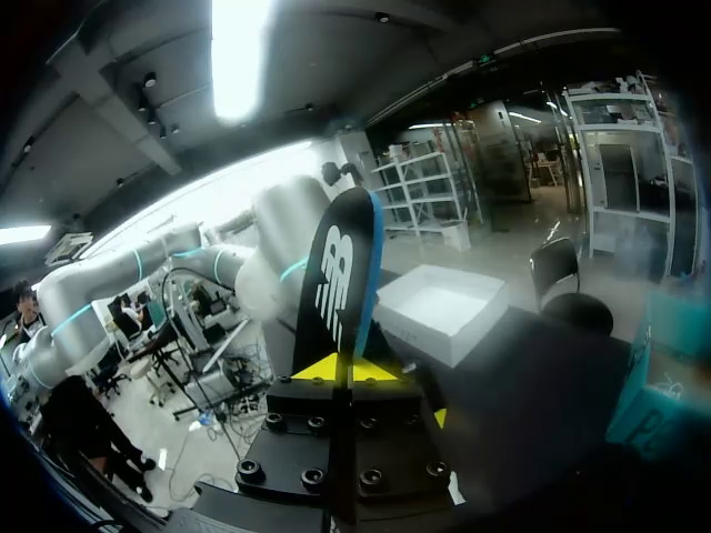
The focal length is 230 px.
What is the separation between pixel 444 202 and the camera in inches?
155.93

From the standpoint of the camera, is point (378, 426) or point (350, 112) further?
point (350, 112)

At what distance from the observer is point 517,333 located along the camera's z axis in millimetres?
489

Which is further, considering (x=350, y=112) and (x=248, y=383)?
(x=350, y=112)

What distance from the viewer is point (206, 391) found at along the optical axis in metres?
1.524

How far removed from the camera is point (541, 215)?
3.038 m

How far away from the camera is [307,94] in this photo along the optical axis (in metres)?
3.441

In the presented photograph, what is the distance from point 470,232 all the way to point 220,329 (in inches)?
136.54

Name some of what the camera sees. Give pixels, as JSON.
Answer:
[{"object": "insole", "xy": [339, 279]}]

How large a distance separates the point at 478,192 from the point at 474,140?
853 mm

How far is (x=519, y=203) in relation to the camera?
13.304 feet

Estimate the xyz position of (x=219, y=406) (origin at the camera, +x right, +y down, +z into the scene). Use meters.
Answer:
(-1.112, 1.192, 1.552)

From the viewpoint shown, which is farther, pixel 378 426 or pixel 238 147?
pixel 238 147

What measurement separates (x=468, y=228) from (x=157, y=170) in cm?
588.4

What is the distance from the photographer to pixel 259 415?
1.419 metres

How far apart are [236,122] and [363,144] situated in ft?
9.258

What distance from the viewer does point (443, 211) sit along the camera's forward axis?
408.0cm

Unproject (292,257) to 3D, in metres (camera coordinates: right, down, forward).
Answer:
(-0.059, -0.013, 0.247)
